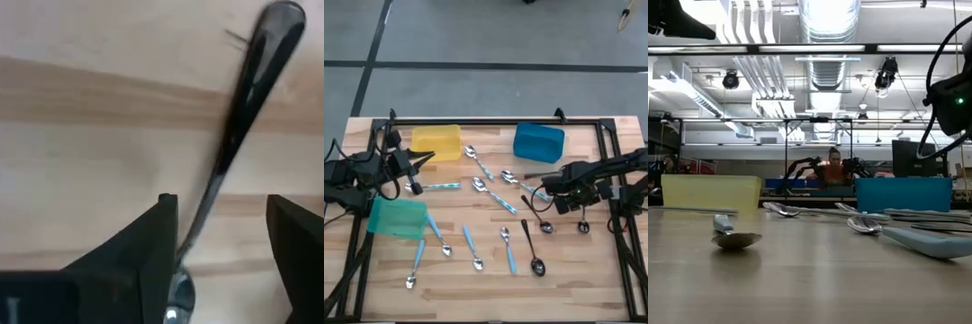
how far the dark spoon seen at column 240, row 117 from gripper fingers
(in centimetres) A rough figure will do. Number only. 3
